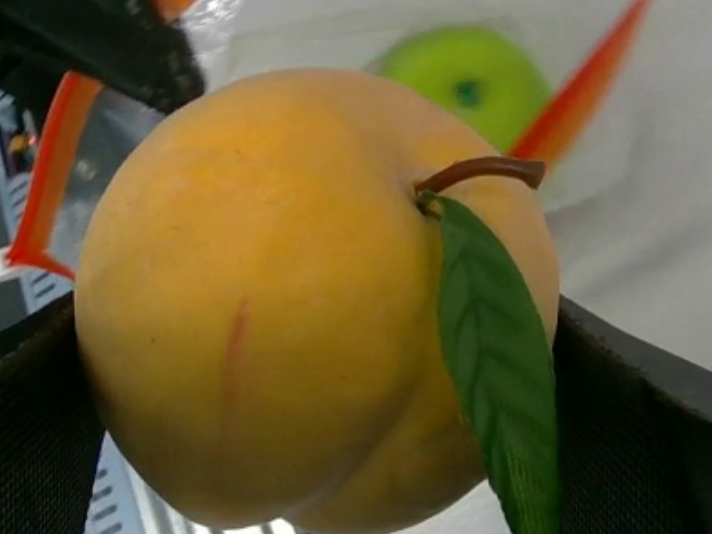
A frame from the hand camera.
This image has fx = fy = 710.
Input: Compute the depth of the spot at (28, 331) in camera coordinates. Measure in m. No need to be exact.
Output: Close to 0.10 m.
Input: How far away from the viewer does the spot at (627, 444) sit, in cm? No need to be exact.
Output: 9 cm from the camera.
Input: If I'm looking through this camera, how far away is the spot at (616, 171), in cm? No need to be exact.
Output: Approximately 36 cm.
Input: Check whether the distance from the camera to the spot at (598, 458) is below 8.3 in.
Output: Yes.
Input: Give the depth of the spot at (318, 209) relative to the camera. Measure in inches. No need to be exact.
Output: 4 in.
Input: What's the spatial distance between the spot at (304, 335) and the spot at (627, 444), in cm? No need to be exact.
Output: Around 4 cm.
